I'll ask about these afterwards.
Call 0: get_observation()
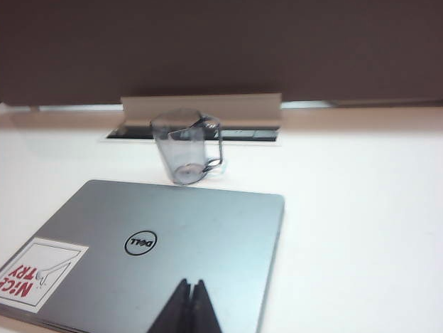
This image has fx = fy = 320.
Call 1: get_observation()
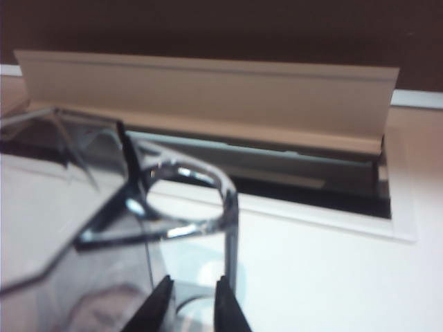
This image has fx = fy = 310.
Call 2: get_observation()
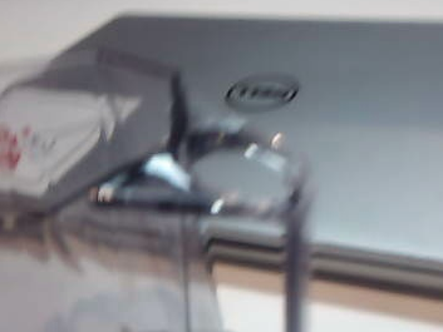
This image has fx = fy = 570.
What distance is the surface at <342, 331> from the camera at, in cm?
About 19.8 centimetres.
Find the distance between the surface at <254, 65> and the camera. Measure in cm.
About 34.9 centimetres.
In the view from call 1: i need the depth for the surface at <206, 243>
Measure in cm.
About 19.0 centimetres.
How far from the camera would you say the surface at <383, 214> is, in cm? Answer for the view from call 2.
About 21.6 centimetres.
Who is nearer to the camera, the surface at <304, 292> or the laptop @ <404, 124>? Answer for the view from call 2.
The surface at <304, 292>.
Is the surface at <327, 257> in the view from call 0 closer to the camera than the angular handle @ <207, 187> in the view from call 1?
No.
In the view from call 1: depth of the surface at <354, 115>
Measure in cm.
About 25.2 centimetres.
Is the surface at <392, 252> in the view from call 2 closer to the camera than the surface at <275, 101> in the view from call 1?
Yes.
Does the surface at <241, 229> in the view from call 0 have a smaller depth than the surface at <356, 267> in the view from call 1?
No.
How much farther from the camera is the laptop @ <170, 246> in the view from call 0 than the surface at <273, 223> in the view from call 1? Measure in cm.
19.0 centimetres.
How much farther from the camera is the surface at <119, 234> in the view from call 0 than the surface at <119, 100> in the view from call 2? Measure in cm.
8.4 centimetres.
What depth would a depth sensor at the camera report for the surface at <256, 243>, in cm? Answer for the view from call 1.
About 18.7 centimetres.
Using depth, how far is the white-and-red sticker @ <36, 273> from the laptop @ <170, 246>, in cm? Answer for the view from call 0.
About 15.9 centimetres.
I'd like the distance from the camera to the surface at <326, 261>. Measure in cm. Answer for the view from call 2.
About 21.2 centimetres.
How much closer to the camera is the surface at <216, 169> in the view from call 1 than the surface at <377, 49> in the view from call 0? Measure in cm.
32.8 centimetres.
